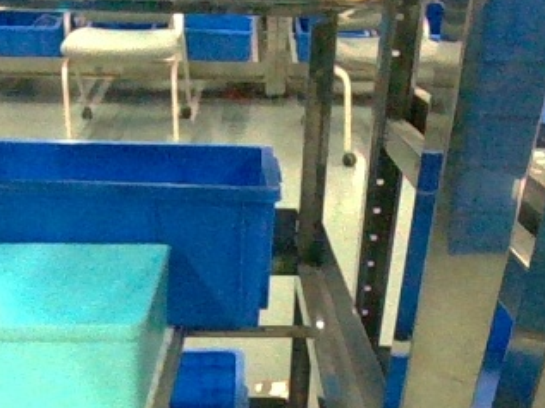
Input: Given the spot at (308, 248) and the spot at (490, 123), return the one farther from the camera.
Output: The spot at (308, 248)
Input: Compared to the spot at (117, 288), how much farther from the lens is the spot at (361, 281)?
Output: About 14.2 in
Input: Depth estimate for the spot at (463, 152), please.
Output: About 11.5 in
Input: How far does the camera sit from the spot at (265, 274)?
Output: About 31.9 in
